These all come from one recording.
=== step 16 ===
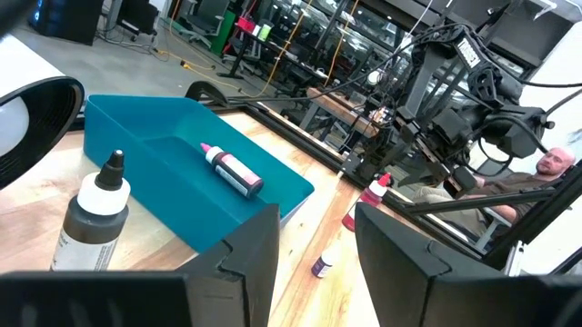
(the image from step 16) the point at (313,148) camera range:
795 millimetres
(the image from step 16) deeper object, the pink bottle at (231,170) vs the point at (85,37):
the point at (85,37)
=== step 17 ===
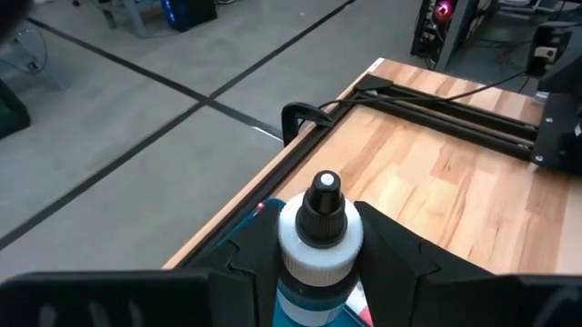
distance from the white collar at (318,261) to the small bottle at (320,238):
7 millimetres
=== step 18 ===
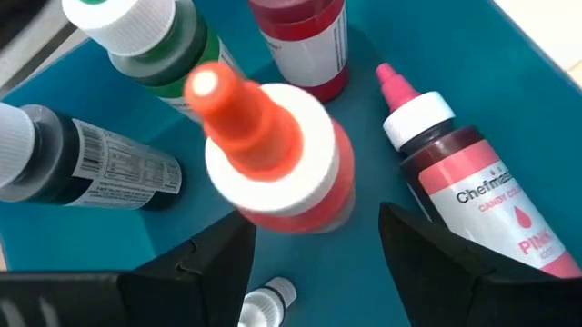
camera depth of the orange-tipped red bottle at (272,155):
53 millimetres
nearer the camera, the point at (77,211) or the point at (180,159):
the point at (77,211)
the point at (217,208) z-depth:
162 millimetres
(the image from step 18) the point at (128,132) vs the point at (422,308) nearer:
the point at (422,308)
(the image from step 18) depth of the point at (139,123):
166 millimetres
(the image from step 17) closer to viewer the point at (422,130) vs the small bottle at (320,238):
the small bottle at (320,238)
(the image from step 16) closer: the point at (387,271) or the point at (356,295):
the point at (387,271)
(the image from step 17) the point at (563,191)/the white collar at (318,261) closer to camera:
the white collar at (318,261)
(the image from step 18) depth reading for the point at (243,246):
89 millimetres
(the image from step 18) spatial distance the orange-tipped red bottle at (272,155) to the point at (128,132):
144 millimetres
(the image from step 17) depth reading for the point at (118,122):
2006 millimetres
